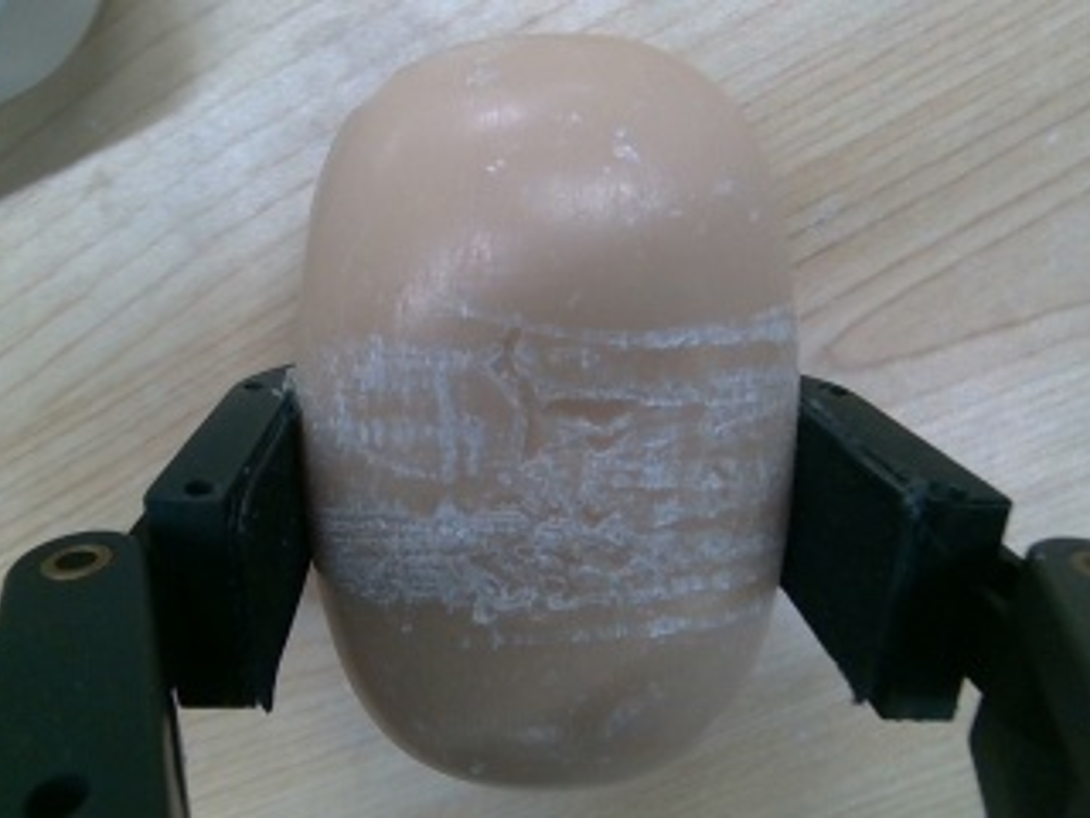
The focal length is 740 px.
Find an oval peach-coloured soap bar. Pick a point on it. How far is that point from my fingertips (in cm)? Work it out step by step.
Where the fingertips would meet: at (527, 451), depth ~ 11.2 cm
Oval peach-coloured soap bar: at (546, 369), depth ~ 6.9 cm
Ahead = object depth - fingertip depth = 6.9 - 11.2 = -4.3 cm
Right of the fingertips ~ -0.2 cm
Down from the fingertips ~ -1.0 cm
Distance = sqrt(ahead**2 + right**2 + down**2) = sqrt((-4.3)**2 + (-0.2)**2 + (-1.0)**2) = 4.4 cm
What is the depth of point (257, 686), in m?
0.073
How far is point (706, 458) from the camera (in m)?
0.072
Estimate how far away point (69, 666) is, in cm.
5.6
